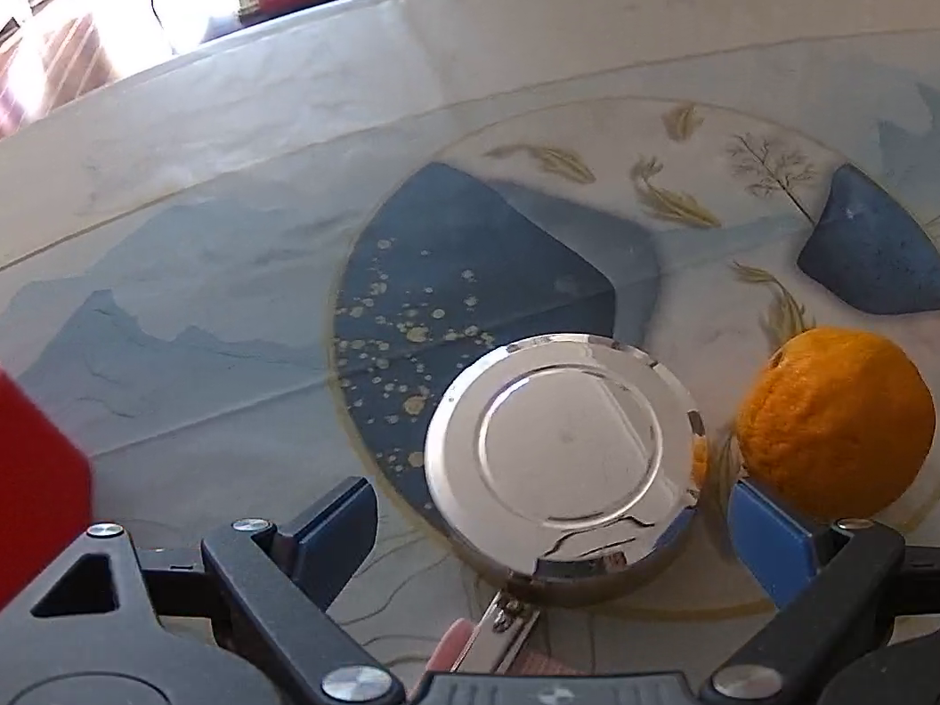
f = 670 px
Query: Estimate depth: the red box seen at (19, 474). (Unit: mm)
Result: 148 millimeters
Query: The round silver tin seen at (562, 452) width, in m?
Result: 0.07 meters
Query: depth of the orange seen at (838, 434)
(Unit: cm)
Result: 15 centimeters
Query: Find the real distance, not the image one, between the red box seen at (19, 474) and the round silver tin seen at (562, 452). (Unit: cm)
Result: 16 centimeters
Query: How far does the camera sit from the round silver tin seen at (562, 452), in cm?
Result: 17 centimeters
